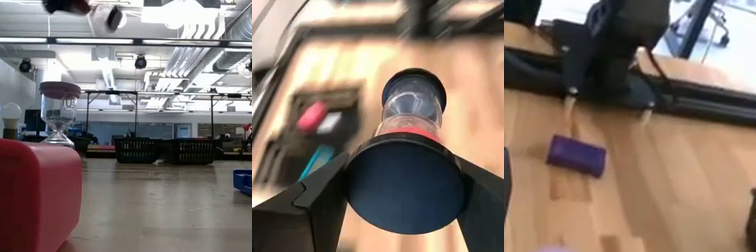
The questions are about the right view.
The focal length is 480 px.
How far is pixel (574, 212) away from pixel (643, 158), in inches?
Pixel (574, 212) and pixel (643, 158) are 5.2 inches apart.
Which one is less deep in the scene, pixel (574, 212) or pixel (668, 67)?
Looking at pixel (574, 212) and pixel (668, 67), what sits nearer the lens is pixel (574, 212).
what's the real distance pixel (585, 231) to pixel (534, 143)
(Unit: inches)
Measured point to point, pixel (585, 231) and pixel (534, 143) are 5.0 inches apart.
Hey, which is nearer the camera, pixel (643, 158) or pixel (566, 225)?
When pixel (643, 158) and pixel (566, 225) are compared by distance to the camera, the closer is pixel (566, 225).
How far does pixel (668, 67) sit from pixel (515, 157), in inches?
Between pixel (515, 157) and pixel (668, 67), the distance is 13.5 inches.
